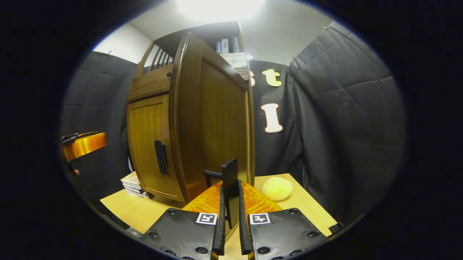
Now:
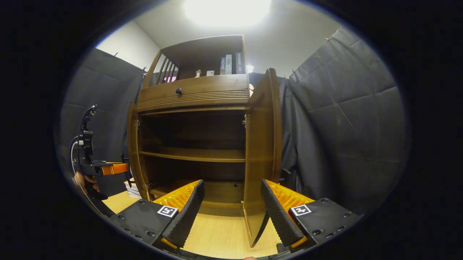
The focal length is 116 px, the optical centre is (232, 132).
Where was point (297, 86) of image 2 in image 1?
[299, 72]
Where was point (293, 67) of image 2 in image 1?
[293, 54]
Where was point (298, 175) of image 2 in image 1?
[304, 165]
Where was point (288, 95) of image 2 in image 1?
[290, 82]
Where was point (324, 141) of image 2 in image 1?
[331, 128]
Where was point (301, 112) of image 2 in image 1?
[304, 98]
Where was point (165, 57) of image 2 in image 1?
[158, 48]
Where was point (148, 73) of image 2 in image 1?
[140, 63]
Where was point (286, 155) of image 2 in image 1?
[291, 144]
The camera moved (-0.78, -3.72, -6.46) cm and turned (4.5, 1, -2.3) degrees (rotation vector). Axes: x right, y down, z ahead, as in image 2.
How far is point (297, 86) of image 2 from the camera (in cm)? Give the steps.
Same point in image 1: (299, 72)
Lens distortion: too large to triangulate
Estimated depth: about 108.0 cm
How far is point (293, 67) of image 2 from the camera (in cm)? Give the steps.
Same point in image 1: (293, 54)
Lens distortion: too large to triangulate
Estimated depth: about 123.1 cm
